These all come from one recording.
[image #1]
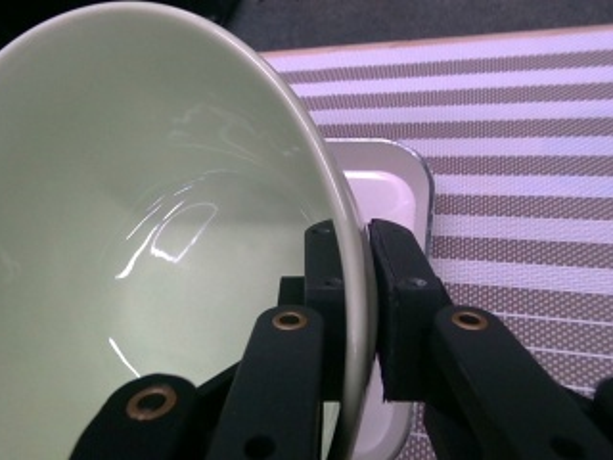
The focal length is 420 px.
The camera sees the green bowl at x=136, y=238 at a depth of 0.18 meters.
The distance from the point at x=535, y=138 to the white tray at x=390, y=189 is 0.08 meters.
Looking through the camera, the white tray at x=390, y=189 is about 0.21 meters away.
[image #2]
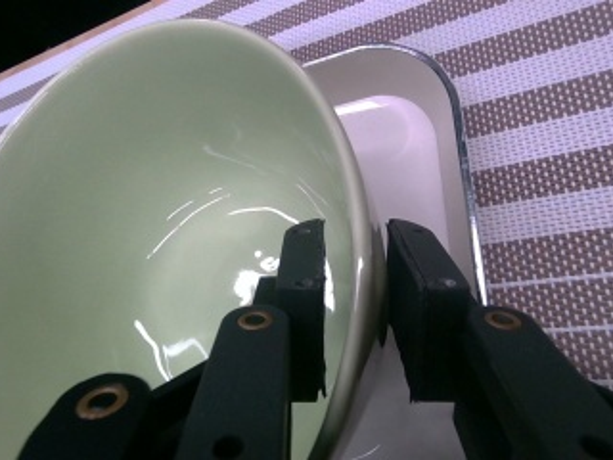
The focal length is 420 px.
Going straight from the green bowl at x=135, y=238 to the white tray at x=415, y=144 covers 0.10 meters.
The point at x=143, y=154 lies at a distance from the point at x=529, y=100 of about 0.12 meters.
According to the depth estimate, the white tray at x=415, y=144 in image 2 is 0.13 meters from the camera.
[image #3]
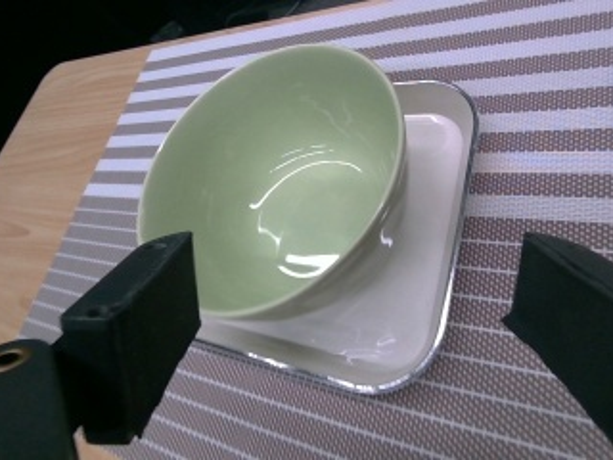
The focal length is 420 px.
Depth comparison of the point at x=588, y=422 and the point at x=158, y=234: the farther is the point at x=158, y=234.
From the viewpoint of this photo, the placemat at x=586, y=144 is 0.18 meters away.
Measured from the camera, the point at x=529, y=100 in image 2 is 0.12 meters away.
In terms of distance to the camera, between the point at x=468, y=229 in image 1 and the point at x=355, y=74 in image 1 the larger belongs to the point at x=355, y=74 in image 1.
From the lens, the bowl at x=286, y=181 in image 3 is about 0.24 meters away.
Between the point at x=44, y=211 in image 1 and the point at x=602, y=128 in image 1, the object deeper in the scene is the point at x=602, y=128 in image 1.
